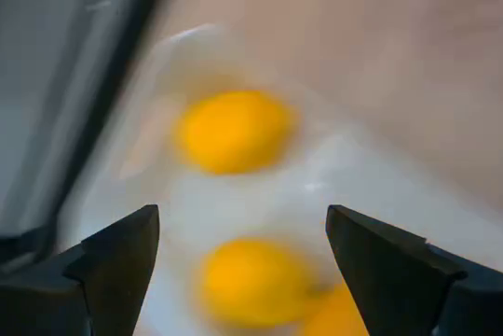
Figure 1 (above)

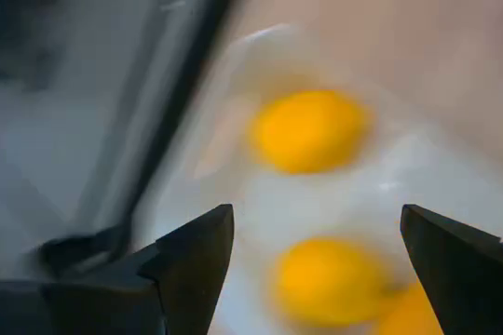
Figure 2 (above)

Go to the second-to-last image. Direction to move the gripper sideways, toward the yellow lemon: right.
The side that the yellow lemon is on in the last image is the right.
